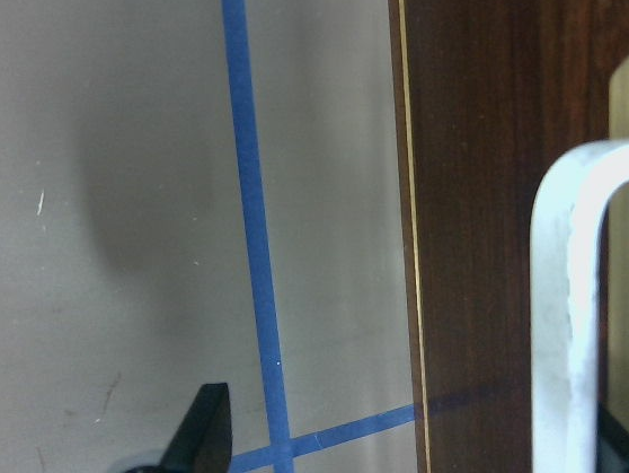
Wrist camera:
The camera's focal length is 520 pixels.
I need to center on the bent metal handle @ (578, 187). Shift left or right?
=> Right.
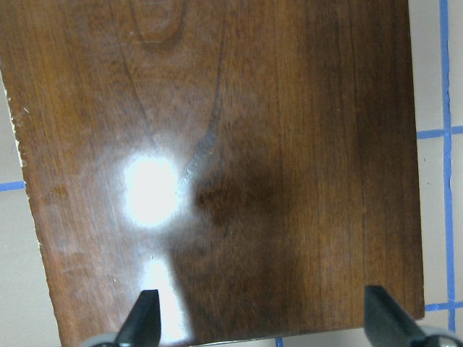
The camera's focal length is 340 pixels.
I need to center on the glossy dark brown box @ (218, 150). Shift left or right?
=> Left.
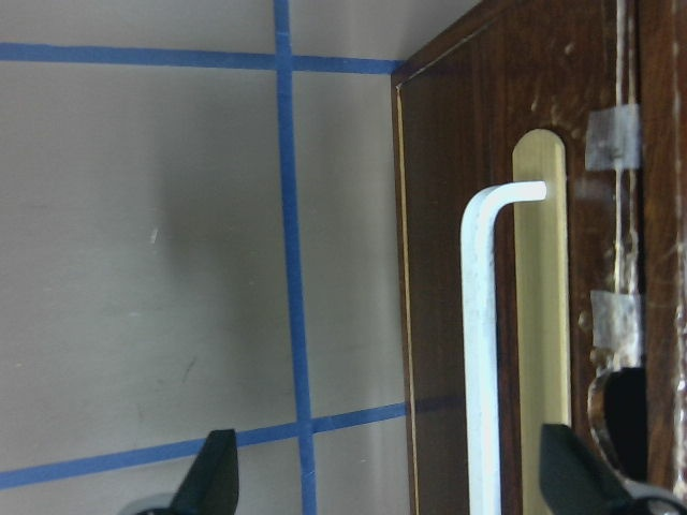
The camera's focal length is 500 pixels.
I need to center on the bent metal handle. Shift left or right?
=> Right.
